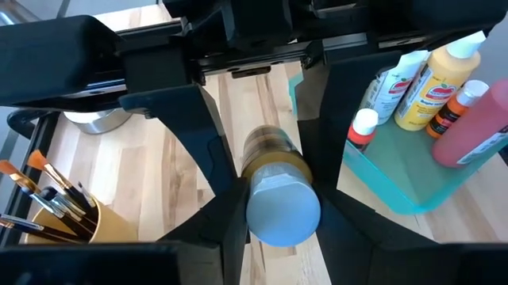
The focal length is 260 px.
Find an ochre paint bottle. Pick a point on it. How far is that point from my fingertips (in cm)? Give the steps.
Where the fingertips would meet: at (280, 189), depth ≈ 11.0 cm
Ochre paint bottle: at (454, 59), depth ≈ 28.9 cm
Ahead = object depth - fingertip depth = 28.9 - 11.0 = 17.9 cm
Right of the fingertips ≈ 21.5 cm
Down from the fingertips ≈ -11.6 cm
Straight-line distance = √(ahead² + right² + down²) = √(17.9² + 21.5² + (-11.6)²) = 30.3 cm
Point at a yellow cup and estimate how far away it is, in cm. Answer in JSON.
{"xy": [115, 230], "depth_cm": 30.7}
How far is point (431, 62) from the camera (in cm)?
30.7
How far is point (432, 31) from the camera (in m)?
0.089
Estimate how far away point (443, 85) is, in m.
0.310
